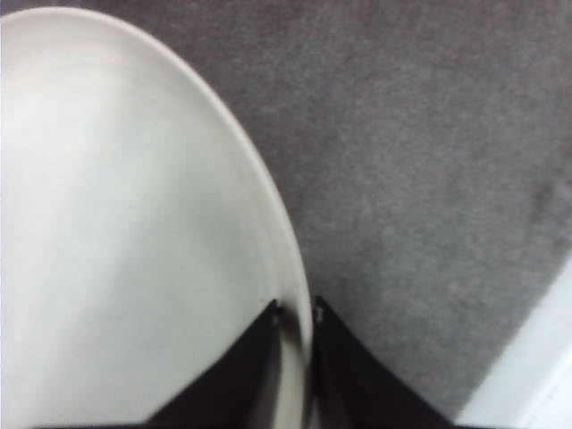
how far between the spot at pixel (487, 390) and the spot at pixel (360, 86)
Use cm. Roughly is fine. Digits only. 12
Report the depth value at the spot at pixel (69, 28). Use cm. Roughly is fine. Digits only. 14
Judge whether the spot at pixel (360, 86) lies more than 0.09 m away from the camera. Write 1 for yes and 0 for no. 1
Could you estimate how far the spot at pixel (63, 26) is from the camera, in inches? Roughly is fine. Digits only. 6
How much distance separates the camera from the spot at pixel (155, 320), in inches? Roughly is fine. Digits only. 6
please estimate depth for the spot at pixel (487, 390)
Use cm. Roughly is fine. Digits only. 14
